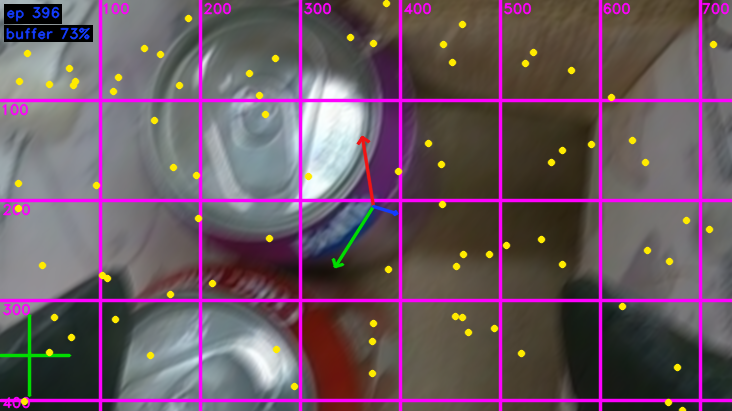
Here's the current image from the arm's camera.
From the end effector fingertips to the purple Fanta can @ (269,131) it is 5 centimeters.
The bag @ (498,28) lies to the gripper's right.
